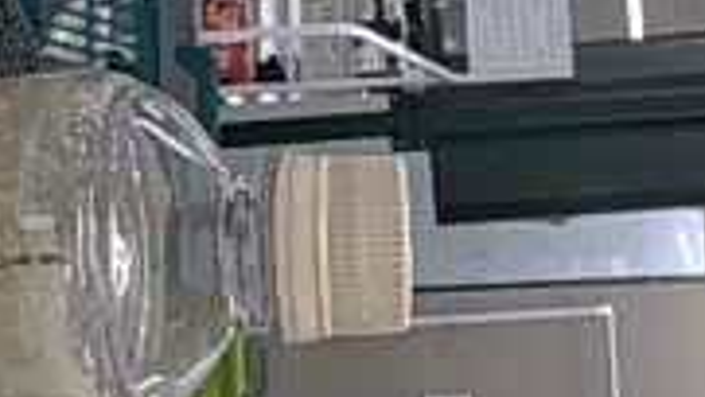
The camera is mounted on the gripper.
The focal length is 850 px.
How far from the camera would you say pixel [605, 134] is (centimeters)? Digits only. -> 159.4
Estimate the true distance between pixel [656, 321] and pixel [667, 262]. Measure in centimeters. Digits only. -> 18.2
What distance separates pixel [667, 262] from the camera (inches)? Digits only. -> 90.3
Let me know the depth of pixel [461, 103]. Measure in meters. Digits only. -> 1.589
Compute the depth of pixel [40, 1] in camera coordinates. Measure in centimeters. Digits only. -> 63.3
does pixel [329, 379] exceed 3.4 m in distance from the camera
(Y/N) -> N
